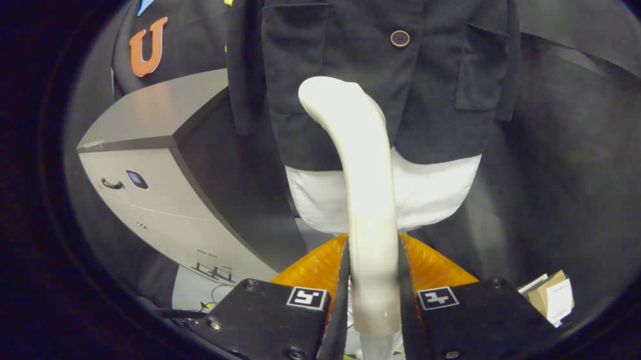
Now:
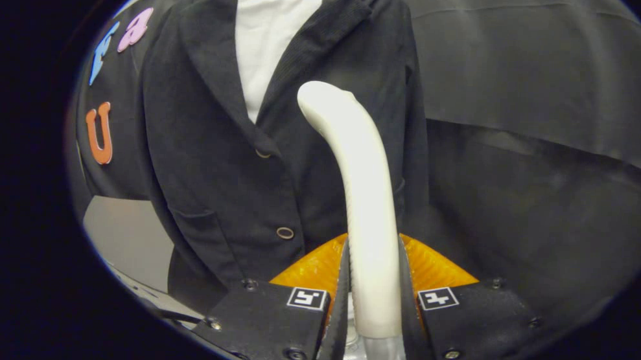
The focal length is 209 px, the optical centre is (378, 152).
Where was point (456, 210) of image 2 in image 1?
[529, 122]
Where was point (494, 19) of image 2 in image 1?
out of view
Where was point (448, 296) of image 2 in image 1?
on the gripper
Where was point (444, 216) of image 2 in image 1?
[515, 130]
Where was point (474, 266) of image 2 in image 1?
[533, 194]
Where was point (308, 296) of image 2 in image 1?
on the gripper
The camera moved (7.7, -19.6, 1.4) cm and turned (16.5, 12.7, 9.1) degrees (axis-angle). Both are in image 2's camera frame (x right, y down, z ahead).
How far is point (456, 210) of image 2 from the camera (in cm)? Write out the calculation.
Same point in image 1: (529, 122)
Lens distortion: too large to triangulate
Depth ≈ 55.4 cm
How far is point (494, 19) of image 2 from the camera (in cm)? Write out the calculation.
Same point in image 1: out of view, so can't triangulate
Depth ≈ 32.8 cm
